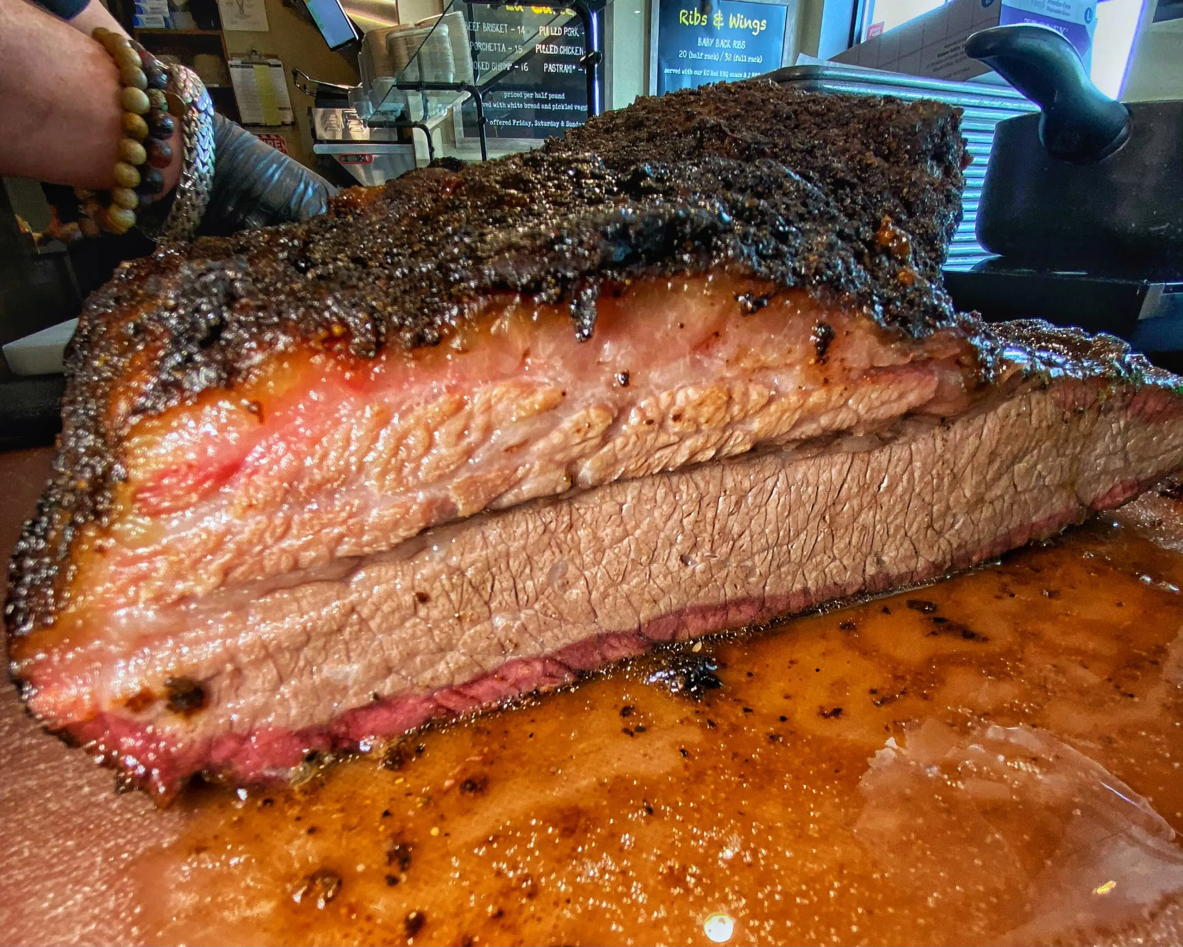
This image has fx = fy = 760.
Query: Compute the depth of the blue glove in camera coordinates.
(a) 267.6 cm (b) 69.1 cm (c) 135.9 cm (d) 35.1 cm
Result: (d)
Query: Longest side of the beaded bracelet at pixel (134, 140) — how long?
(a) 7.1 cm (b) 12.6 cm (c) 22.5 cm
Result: (a)
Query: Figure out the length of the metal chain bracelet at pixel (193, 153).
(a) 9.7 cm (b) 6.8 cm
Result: (b)
